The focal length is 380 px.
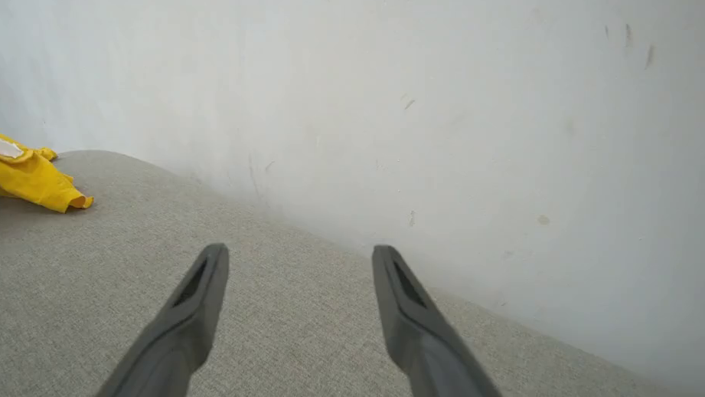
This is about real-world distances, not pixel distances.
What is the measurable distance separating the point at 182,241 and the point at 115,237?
0.062 metres

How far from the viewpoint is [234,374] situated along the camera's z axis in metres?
0.214

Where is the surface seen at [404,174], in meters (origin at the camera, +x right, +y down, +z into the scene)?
(0.056, -0.027, 0.436)

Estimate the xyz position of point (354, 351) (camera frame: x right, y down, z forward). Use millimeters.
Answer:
(1, 100, 247)

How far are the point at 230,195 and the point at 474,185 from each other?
39.9 cm

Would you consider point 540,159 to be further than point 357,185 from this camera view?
No

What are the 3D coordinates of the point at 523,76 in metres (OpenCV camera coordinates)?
(0.142, -0.102, 0.340)

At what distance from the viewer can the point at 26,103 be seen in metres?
0.982

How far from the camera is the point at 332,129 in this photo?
1.525 feet

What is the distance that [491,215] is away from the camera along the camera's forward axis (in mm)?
401

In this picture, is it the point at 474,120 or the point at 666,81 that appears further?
the point at 474,120

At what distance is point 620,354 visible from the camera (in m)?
0.380

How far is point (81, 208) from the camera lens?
0.360 m

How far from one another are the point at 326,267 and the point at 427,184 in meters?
0.156

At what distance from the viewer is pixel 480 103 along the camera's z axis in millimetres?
366

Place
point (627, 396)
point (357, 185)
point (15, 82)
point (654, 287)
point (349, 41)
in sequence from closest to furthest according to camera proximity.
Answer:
point (627, 396), point (654, 287), point (349, 41), point (357, 185), point (15, 82)

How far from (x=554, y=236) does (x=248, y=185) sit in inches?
16.40

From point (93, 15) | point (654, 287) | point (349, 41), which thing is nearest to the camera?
point (654, 287)

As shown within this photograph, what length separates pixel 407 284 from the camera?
9.5 cm

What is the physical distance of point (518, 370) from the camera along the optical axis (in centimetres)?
26.0

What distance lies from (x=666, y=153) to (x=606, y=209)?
0.196ft

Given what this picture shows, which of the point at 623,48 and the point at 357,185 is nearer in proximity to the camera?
the point at 623,48

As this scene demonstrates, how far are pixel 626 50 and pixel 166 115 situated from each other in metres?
0.634
